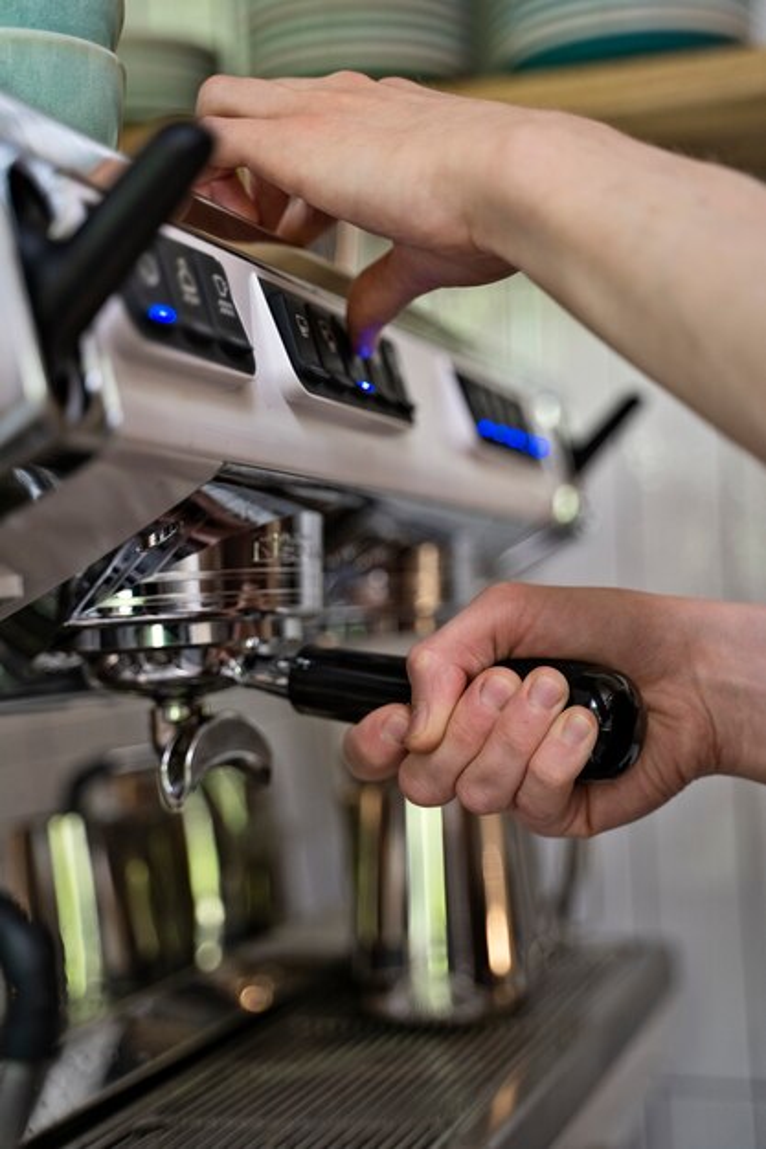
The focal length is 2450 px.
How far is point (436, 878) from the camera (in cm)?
113.9
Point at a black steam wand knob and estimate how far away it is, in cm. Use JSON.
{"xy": [101, 235], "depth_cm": 63.1}
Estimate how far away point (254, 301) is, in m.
0.767
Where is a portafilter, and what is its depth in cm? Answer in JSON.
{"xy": [258, 635], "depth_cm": 87.9}
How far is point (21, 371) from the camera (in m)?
0.638
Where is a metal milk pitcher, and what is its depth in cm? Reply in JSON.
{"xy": [445, 907], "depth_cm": 113.5}
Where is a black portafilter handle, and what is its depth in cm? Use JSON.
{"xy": [390, 683], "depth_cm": 85.8}
